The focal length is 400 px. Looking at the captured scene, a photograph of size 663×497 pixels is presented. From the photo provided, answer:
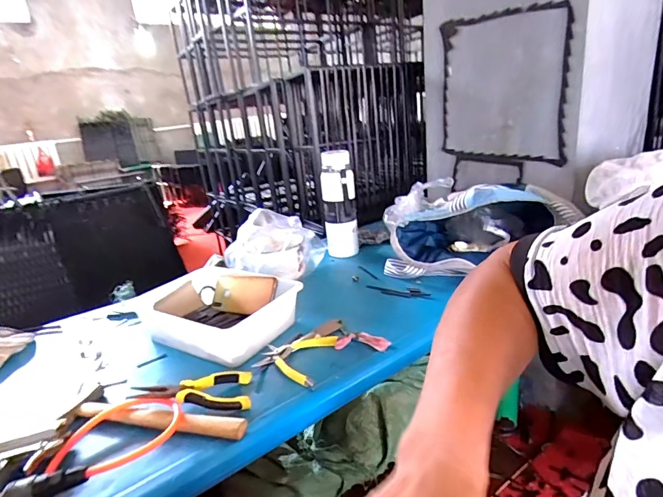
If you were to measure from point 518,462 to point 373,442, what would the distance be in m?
0.38

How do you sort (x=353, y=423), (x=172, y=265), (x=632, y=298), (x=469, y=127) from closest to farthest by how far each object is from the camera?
(x=632, y=298) < (x=353, y=423) < (x=469, y=127) < (x=172, y=265)

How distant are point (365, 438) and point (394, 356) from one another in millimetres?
474

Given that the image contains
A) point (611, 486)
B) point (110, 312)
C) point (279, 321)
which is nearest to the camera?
point (611, 486)

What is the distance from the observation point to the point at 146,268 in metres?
1.95

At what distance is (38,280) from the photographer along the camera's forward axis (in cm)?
139.4

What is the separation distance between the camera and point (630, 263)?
231mm

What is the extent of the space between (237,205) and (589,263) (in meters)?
2.04

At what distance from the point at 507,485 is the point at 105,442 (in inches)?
34.54

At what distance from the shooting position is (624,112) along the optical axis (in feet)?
3.38

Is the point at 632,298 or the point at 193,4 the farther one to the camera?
the point at 193,4

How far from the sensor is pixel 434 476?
206 millimetres

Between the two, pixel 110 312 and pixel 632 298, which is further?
pixel 110 312

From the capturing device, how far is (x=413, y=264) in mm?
909

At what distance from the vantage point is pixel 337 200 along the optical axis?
3.506 feet

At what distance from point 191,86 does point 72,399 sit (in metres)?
2.37

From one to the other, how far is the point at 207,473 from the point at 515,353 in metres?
0.39

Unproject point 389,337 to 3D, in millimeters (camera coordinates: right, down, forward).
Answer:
(98, 150, 671)

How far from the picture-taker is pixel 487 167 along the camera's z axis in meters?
1.15

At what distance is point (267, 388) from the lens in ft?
1.95

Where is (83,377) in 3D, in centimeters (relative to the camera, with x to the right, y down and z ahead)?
(-40.5, 21.1, 65.4)

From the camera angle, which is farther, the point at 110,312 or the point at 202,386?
the point at 110,312

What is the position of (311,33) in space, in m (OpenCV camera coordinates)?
(-0.125, -1.360, 2.525)
